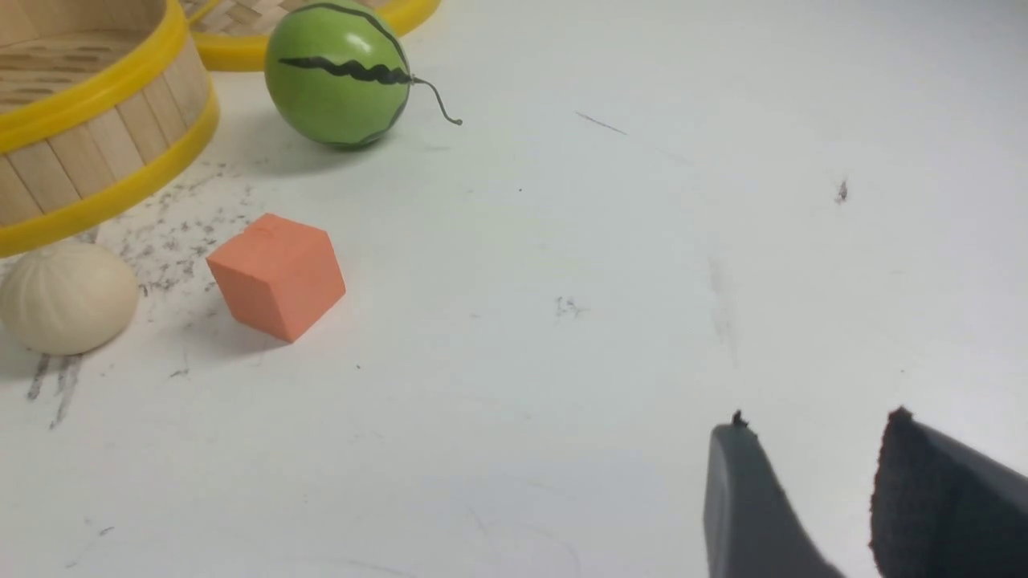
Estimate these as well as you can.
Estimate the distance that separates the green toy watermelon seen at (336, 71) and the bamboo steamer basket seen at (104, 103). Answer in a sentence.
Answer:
That's roughly 115 mm.
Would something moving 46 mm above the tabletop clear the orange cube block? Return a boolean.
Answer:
true
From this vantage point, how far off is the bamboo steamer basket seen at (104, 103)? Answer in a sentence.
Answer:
It's about 364 mm away.
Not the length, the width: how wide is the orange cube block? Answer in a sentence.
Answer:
I'd say 54 mm.
